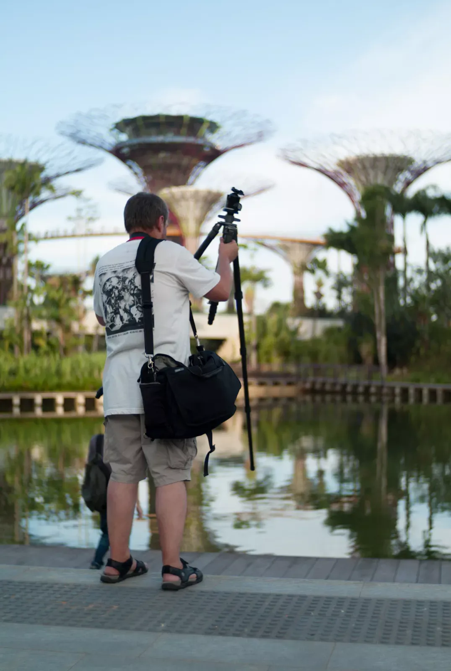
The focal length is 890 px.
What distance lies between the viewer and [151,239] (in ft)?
11.1

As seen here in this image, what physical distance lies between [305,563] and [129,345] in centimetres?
179

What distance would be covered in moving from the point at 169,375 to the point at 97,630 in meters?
0.91

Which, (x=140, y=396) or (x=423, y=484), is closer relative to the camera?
(x=140, y=396)

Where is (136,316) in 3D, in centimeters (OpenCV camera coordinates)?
(-34, -7, 333)

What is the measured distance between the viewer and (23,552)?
15.4 ft

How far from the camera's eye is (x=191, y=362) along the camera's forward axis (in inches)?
130

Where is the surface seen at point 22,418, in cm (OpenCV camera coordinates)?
(-476, 194, 2081)

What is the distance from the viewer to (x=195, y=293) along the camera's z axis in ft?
10.8

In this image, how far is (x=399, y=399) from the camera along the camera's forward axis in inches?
1102

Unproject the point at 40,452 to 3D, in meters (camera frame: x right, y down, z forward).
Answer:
(-2.88, 1.82, 13.77)

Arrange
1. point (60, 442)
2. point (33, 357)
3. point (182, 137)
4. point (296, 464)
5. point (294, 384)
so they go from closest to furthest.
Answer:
point (296, 464)
point (60, 442)
point (33, 357)
point (294, 384)
point (182, 137)

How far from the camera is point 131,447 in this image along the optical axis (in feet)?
10.9

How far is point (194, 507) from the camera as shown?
346 inches

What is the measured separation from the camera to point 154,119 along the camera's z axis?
165ft

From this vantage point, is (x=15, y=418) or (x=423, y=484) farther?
(x=15, y=418)

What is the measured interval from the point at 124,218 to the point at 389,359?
35.2m

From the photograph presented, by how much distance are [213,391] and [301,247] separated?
59.1 meters

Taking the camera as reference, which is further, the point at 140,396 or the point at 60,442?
the point at 60,442

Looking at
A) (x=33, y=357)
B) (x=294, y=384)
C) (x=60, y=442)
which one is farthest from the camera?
(x=294, y=384)

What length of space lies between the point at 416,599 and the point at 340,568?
53.3 inches

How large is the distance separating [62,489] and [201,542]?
3.42 m

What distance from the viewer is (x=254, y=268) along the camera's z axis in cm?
5262
